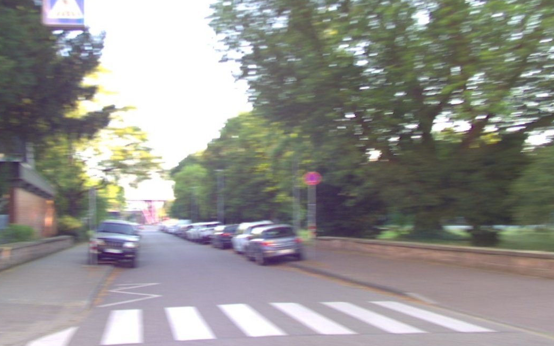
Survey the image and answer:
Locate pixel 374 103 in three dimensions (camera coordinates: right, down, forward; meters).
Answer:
(3.17, -2.25, 19.11)

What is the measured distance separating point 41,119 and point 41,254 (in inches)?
215

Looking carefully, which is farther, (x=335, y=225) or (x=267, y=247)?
(x=335, y=225)

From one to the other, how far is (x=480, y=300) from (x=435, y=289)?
148 cm

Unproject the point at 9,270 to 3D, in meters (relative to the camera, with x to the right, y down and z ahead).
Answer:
(-8.27, 2.90, 15.17)

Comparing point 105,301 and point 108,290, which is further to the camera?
point 108,290

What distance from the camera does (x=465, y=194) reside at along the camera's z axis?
1799cm

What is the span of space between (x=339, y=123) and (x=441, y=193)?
4.35m

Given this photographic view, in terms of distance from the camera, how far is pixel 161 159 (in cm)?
3966

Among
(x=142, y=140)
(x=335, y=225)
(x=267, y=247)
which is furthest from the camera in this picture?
(x=142, y=140)

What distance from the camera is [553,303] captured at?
9.97 m

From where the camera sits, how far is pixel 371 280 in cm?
1392

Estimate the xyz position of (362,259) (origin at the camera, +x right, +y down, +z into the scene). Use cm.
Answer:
(300, 306, 1986)

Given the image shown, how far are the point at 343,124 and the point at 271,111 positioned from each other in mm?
4706

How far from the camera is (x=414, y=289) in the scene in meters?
11.9

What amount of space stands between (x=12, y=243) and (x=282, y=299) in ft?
41.1

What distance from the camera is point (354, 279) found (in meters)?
14.3

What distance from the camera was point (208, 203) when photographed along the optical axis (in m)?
59.9

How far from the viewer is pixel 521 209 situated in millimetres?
15187

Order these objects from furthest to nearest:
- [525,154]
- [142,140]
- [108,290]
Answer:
[142,140]
[525,154]
[108,290]

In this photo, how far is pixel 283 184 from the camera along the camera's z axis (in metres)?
39.4

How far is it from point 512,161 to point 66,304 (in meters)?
13.5

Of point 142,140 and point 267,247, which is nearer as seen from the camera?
point 267,247
